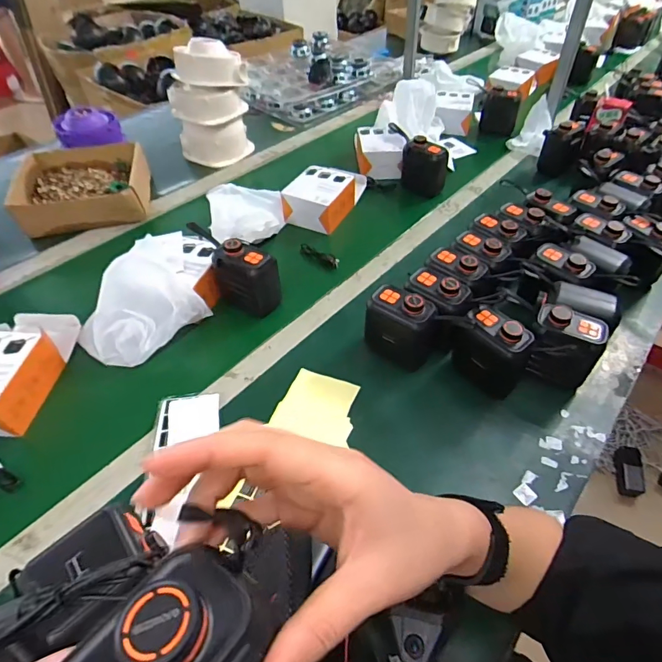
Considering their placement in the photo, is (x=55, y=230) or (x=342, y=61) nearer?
(x=55, y=230)

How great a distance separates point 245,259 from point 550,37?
139.6 cm

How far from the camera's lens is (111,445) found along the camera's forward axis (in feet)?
2.013

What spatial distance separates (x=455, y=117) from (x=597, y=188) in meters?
0.450

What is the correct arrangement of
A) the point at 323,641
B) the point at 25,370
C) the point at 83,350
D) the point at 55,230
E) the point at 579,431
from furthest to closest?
the point at 55,230 > the point at 83,350 > the point at 25,370 > the point at 579,431 > the point at 323,641

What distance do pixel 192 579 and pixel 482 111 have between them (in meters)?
1.155

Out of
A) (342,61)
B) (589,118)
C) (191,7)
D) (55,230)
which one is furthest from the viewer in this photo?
(191,7)

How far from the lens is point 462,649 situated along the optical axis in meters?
0.364

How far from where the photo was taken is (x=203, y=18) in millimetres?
2259

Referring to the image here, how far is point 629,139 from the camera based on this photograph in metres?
0.770

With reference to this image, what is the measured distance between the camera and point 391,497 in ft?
0.610

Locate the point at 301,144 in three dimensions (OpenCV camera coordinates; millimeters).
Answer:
(-65, -465, 1076)

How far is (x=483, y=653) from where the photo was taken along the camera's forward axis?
0.367 metres

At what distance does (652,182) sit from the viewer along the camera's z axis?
26.57 inches

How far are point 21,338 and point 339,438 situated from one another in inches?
16.63

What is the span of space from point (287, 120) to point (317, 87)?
134 millimetres

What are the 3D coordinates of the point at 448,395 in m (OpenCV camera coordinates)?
(0.162, 0.086, 0.556)

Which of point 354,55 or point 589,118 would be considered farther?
point 354,55

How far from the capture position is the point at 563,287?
53.6cm

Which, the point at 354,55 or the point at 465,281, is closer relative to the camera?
the point at 465,281

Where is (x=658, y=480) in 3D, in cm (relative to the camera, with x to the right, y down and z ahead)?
(97.8, 44.3, 117.2)

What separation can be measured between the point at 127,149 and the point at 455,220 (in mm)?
672

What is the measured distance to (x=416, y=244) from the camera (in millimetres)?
749
